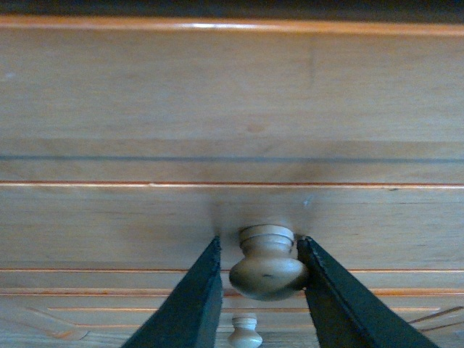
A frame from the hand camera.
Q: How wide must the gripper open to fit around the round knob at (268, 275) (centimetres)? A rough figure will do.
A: 2
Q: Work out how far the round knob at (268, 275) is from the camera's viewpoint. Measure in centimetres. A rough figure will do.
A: 8
